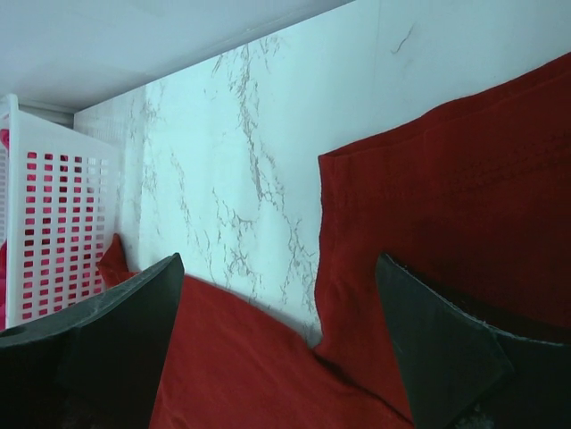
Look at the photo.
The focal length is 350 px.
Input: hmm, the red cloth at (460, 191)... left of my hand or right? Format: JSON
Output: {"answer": "right"}
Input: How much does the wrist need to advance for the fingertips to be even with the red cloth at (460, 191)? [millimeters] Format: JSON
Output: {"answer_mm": 8}
